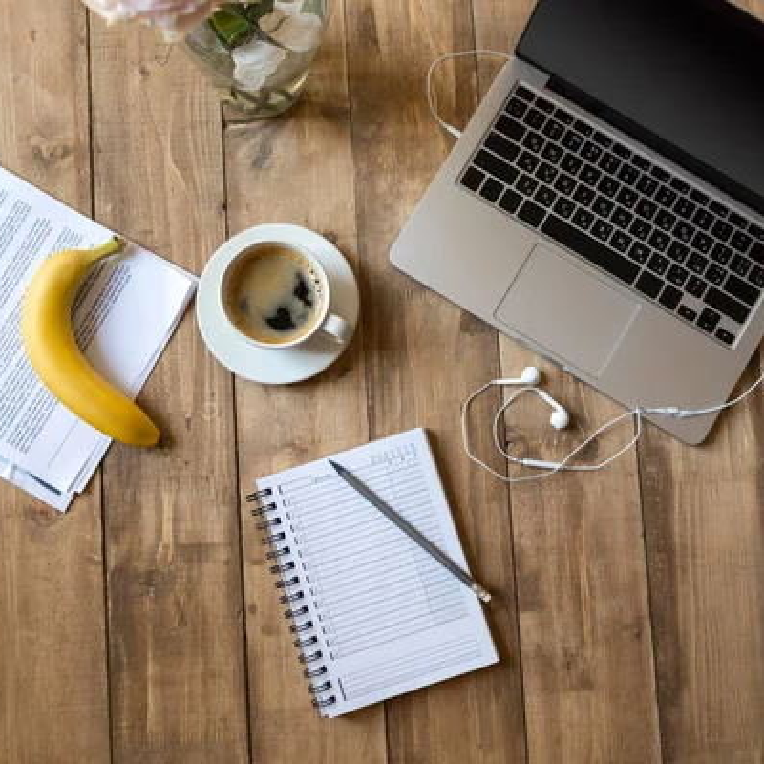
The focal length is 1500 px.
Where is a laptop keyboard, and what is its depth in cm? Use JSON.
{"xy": [623, 214], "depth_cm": 129.3}
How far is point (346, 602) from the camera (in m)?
1.294
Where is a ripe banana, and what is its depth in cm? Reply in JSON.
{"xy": [67, 354], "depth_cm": 128.3}
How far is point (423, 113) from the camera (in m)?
1.332
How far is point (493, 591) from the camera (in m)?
1.302
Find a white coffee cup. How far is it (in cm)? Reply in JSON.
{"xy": [308, 325], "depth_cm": 127.7}
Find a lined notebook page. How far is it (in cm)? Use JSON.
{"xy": [373, 575], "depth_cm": 129.6}
